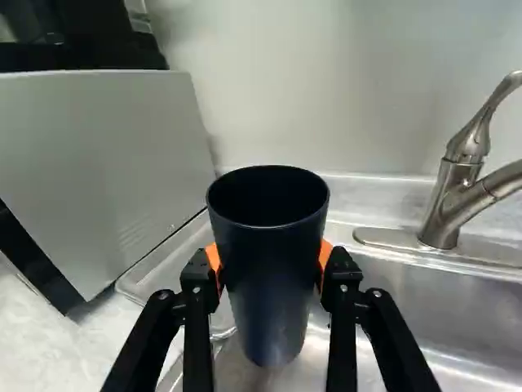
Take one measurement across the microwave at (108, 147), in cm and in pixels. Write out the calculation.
Actual size ≈ 32.1 cm
Opposite edges: (108, 70), (108, 285)
Apparent size = 285 − 70 = 215 px
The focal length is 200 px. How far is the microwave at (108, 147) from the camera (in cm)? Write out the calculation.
Depth = focal length × actual size / apparent size = 200 × 32.1 / 215 = 29.9 cm
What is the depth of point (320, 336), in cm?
41.0
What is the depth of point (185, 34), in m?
0.43
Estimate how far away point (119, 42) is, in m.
0.31
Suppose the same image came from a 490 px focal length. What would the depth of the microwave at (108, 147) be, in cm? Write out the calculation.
Depth = focal length × actual size / apparent size = 490 × 32.1 / 215 = 73.2 cm
